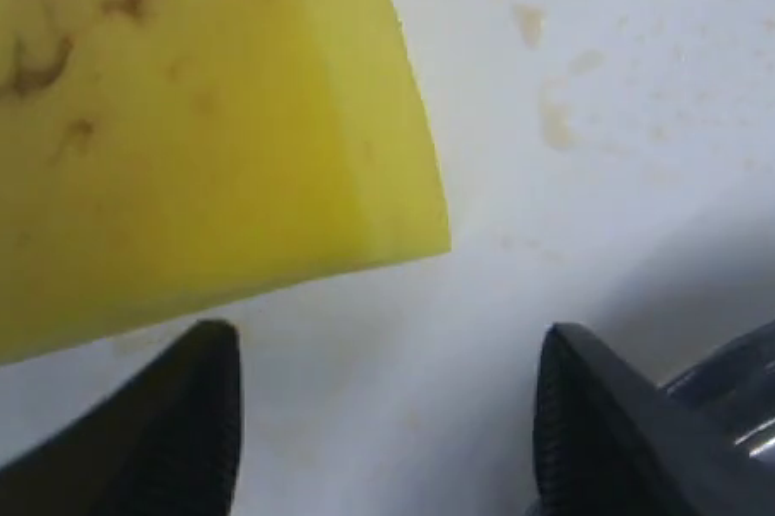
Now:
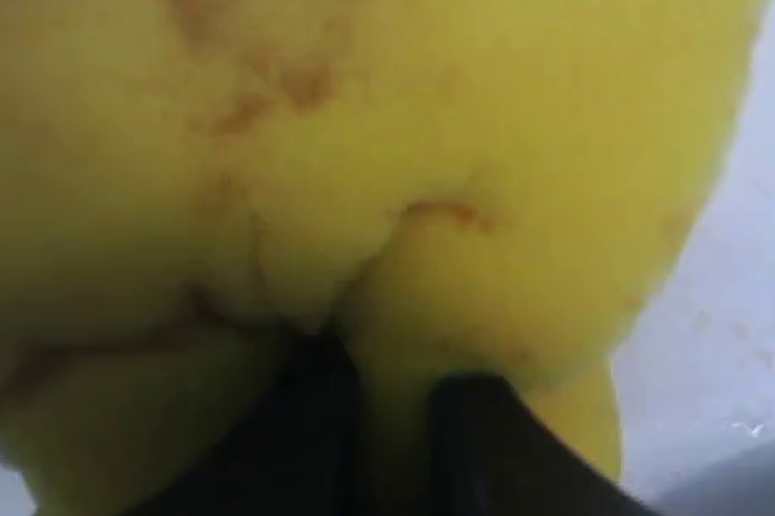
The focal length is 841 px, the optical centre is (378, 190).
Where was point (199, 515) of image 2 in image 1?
on the gripper
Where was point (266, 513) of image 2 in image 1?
on the gripper
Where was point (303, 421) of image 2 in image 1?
on the gripper
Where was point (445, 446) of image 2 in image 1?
on the gripper
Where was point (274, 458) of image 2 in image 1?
on the gripper
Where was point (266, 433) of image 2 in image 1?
on the gripper
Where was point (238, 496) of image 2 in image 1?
on the gripper
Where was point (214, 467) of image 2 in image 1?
on the gripper
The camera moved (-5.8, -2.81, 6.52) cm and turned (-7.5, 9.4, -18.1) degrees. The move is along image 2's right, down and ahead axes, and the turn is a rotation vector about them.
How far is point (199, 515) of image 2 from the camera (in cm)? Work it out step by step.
Same point in image 1: it moves with the camera, so can't triangulate
Estimated depth ~ 6.7 cm
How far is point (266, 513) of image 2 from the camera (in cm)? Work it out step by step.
Same point in image 1: it moves with the camera, so can't triangulate
Estimated depth ~ 6.7 cm
